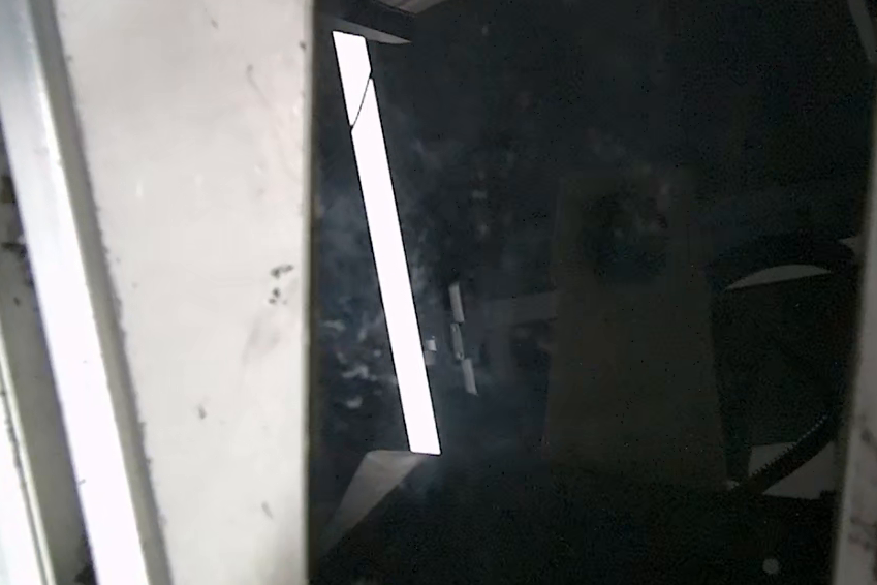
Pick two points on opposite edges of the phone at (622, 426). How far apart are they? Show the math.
Actual size ~ 7.5 cm
Opposite edges: (309, 422), (845, 429)
Size in pixels = sqrt((845 - 309)**2 + (429 - 422)**2) = 536 px
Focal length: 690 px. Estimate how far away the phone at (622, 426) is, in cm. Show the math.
Depth = focal length * actual size / size in pixels = 690 * 7.5 / 536 = 9.7 cm
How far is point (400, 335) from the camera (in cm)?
9.9
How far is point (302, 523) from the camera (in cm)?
10.5
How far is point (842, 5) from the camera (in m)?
0.09
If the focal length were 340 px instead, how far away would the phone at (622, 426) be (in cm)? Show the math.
Depth = focal length * actual size / size in pixels = 340 * 7.5 / 536 = 4.8 cm
